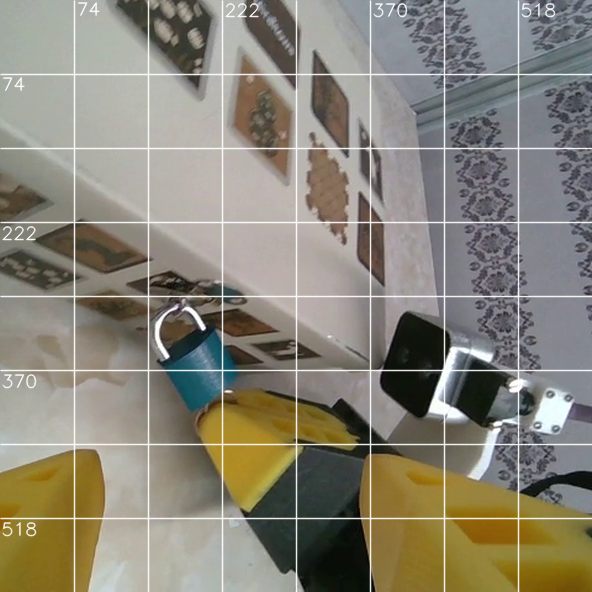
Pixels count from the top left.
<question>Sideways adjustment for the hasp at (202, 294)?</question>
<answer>1.0 cm to the left</answer>
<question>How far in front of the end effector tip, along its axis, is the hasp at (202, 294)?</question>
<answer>8.3 cm</answer>
